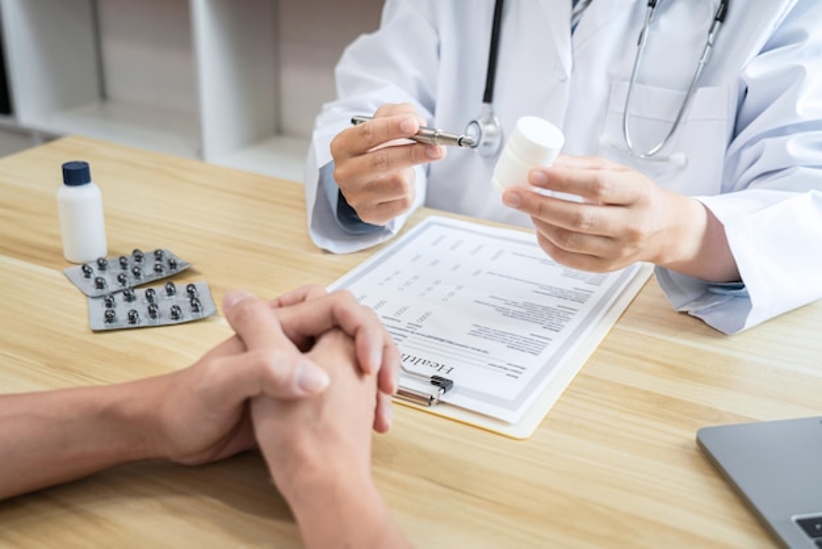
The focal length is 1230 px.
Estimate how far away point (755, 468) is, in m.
0.859
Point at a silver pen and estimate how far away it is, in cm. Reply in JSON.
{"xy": [428, 134], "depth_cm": 105.7}
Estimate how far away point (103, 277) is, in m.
1.066
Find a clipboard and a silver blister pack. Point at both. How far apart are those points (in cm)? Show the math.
Clipboard: pixel (433, 271), depth ~ 111.1 cm
Silver blister pack: pixel (151, 306), depth ~ 101.1 cm
Difference across the image ~ 23.5 cm
Depth difference = 111.1 - 101.1 = 10.0 cm
Distance = sqrt(difference across the image**2 + depth difference**2) = sqrt(23.5**2 + 10.0**2) = 25.5 cm
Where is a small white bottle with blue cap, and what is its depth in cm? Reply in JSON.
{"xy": [80, 214], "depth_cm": 108.4}
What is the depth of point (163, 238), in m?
1.159
